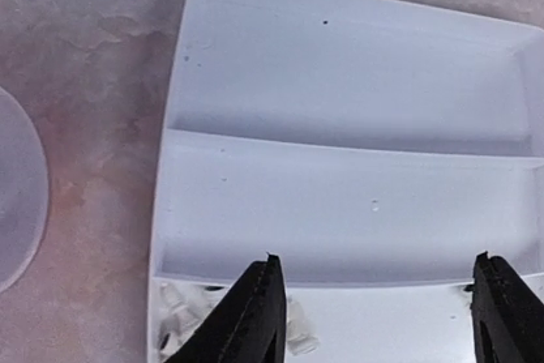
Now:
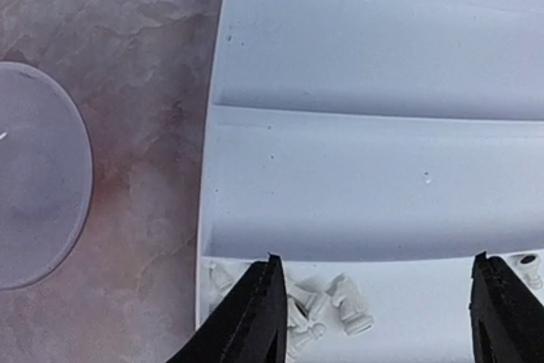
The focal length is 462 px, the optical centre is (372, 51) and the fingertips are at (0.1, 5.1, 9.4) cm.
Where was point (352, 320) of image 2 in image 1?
[298, 342]
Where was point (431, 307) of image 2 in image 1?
[375, 331]
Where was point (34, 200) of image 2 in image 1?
out of view
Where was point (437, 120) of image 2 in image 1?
[389, 152]
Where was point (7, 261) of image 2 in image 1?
out of view
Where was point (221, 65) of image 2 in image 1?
[177, 86]
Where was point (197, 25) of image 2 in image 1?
[156, 43]
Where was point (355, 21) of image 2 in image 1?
[312, 47]
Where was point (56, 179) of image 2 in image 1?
[14, 192]
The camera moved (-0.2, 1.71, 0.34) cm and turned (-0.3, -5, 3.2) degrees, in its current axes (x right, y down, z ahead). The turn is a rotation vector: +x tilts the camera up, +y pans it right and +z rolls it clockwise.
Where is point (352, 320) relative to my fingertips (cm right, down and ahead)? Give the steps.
Same point in image 1: (298, 342)
Lens distortion: too large to triangulate
Estimated depth: about 23.1 cm
Right of the camera: about -1.1 cm
Down from the camera: about 15.2 cm
From the fingertips = (right, down, depth) - fingertips = (-1.1, 15.2, 23.1) - (0.1, 5.1, 9.4) = (-1.2, 10.1, 13.7) cm
Between the fingers? no
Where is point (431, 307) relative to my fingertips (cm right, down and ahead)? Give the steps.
Same point in image 1: (375, 331)
Lens distortion: too large to triangulate
Estimated depth: about 24.4 cm
Right of the camera: about 3.5 cm
Down from the camera: about 15.2 cm
From the fingertips = (right, down, depth) - fingertips = (3.5, 15.2, 24.4) - (0.1, 5.1, 9.4) = (3.4, 10.1, 15.0) cm
Between the fingers? no
